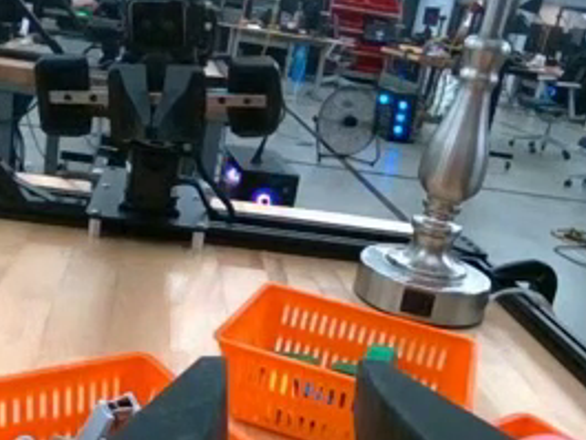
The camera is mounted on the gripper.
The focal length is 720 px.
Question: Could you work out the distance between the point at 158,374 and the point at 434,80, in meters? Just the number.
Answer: 4.308

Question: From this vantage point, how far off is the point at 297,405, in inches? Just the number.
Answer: 16.7

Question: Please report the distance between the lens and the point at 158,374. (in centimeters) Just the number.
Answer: 37.4

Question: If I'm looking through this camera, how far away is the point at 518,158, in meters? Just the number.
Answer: 4.841

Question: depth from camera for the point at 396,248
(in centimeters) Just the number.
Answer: 74.7

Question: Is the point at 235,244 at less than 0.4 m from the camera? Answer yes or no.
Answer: no

